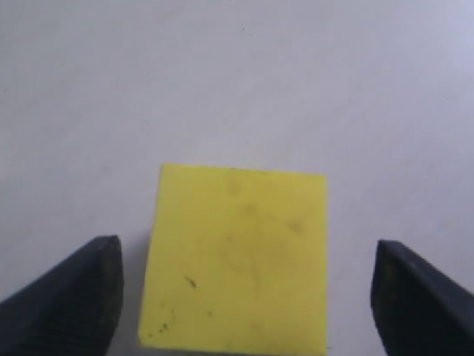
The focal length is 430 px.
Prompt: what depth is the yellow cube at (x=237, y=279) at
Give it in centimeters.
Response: 14.0 centimeters

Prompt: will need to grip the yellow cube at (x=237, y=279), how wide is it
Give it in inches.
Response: 2.3 inches

